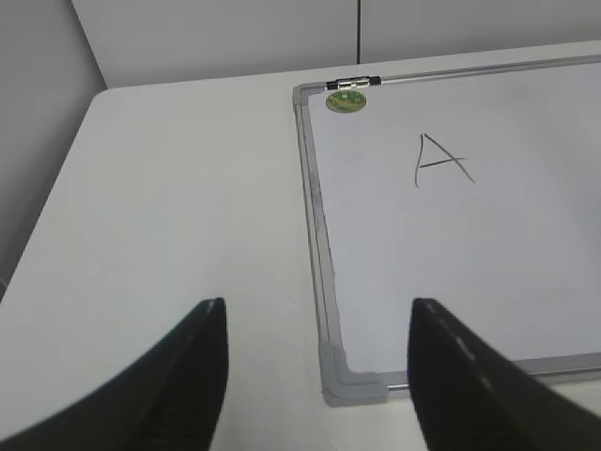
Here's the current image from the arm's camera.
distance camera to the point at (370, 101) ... 624 millimetres
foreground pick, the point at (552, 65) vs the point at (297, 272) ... the point at (297, 272)
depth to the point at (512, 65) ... 654 millimetres
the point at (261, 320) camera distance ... 406 millimetres
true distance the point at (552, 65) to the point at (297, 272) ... 487 millimetres
